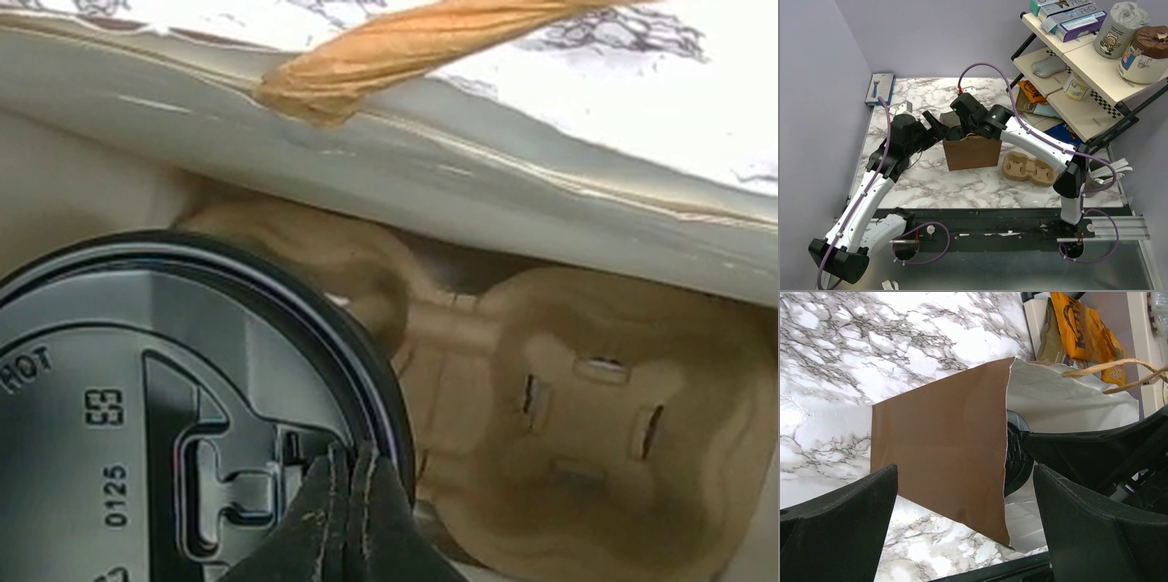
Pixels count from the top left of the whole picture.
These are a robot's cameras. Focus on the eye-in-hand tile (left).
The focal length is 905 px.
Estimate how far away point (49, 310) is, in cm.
14.6
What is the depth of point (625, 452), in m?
0.33
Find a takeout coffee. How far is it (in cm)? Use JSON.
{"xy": [102, 461], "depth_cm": 14.9}
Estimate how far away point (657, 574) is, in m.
0.30
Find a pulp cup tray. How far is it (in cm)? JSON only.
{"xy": [595, 426], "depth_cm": 33.2}
